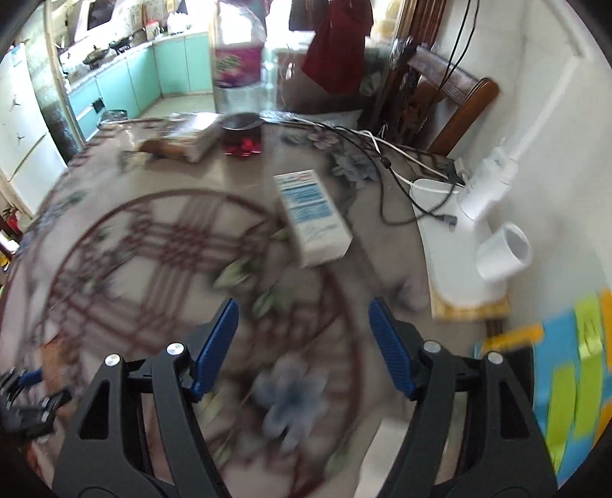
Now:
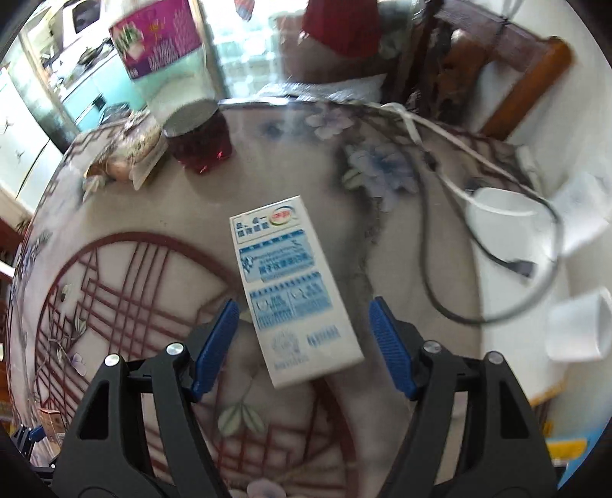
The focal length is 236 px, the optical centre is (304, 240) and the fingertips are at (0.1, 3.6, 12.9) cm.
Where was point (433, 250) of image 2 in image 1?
[387, 208]
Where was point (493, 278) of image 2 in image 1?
[428, 224]
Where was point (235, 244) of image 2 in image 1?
[279, 188]
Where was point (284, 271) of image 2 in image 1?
[307, 200]
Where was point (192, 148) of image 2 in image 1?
[240, 141]
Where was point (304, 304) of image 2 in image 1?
[319, 213]
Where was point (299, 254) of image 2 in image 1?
[315, 193]
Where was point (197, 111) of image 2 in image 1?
[251, 118]
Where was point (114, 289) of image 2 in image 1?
[169, 224]
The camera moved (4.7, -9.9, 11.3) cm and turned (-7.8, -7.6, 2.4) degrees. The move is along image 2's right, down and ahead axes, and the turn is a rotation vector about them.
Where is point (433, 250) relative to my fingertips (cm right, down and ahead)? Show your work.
Same point in image 1: (387, 208)
Lens distortion: large, but it has little effect on this depth
Without the rotation = (387, 208) rotated by (7.8, 7.6, -2.4) degrees = (425, 167)
Parallax in y = 167 - 250 = -83 px
Pixels from centre = 167 - 240 = -73 px
Depth = (focal length * move down - pixels from centre * move ahead) / parallax = (236 * (-9.9) - (-73) * 11.3) / (-83) = (-2336.4 - (-824.9)) / (-83) = -1511.5 / (-83) = 18.2 cm
Right of the camera ≈ 11.1 cm
Down from the camera ≈ 0.9 cm
From the fingertips = (right, down, depth) - fingertips = (11.1, 0.9, 18.2) - (0.1, 3.6, 12.9) = (11.0, -2.7, 5.3) cm
Between the fingers? no
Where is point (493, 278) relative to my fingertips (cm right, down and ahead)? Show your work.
Same point in image 1: (428, 224)
Lens distortion: too large to triangulate
Estimated depth ≈ 15.1 cm
Right of the camera ≈ 16.1 cm
Down from the camera ≈ 3.2 cm
From the fingertips = (right, down, depth) - fingertips = (16.1, 3.2, 15.1) - (0.1, 3.6, 12.9) = (16.0, -0.4, 2.2) cm
Between the fingers? no
